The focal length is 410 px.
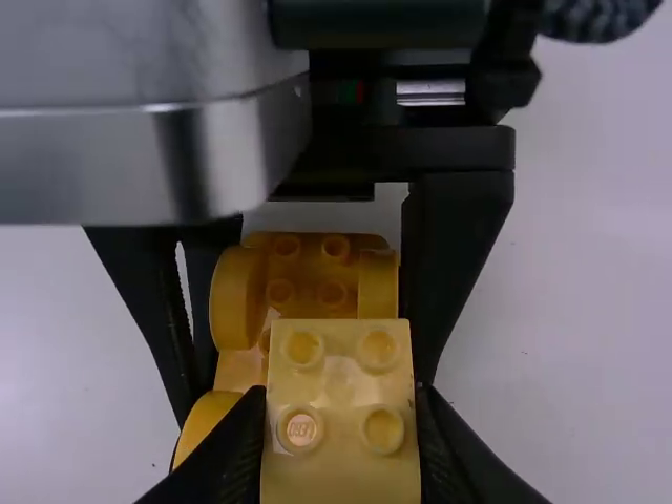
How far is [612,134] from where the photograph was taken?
0.583ft

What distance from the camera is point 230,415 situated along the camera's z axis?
7.7 centimetres

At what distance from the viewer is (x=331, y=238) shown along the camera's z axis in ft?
0.38

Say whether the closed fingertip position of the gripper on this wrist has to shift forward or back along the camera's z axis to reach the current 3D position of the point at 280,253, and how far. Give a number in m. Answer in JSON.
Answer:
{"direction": "forward", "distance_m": 0.021}

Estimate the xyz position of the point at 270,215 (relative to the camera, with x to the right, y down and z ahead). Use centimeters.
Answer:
(-2.8, -1.7, 17.3)

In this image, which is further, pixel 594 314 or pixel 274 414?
pixel 594 314

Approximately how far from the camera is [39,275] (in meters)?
0.17

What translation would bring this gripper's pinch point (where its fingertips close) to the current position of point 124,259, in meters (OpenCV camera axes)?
(-0.050, -0.034, 0.000)

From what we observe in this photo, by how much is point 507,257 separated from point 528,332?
0.03m

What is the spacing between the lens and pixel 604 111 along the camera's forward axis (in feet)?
0.60

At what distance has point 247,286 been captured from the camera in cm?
10.7

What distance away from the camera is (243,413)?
0.254 ft

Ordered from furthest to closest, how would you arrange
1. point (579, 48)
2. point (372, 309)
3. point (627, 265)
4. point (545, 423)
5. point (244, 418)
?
point (579, 48), point (627, 265), point (545, 423), point (372, 309), point (244, 418)

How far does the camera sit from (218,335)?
0.11 m

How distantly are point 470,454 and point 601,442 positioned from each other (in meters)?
0.09

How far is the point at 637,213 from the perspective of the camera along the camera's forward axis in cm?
15.8

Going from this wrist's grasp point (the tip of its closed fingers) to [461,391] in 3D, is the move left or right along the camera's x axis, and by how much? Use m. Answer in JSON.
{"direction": "right", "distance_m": 0.039}

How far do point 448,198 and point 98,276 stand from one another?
146mm

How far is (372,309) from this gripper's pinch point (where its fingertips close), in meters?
0.03

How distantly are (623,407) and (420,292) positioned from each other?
0.281 ft

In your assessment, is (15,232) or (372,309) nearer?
(372,309)

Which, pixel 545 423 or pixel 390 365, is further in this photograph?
pixel 545 423

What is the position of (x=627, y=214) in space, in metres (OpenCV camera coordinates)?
(0.113, -0.016, 0.158)

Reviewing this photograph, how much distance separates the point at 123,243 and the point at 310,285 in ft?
0.16

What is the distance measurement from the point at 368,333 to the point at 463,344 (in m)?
0.06

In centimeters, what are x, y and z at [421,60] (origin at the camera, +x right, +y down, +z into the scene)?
(1.8, -4.2, 8.7)

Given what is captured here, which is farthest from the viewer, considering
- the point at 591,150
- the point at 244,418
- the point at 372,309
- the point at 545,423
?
the point at 591,150
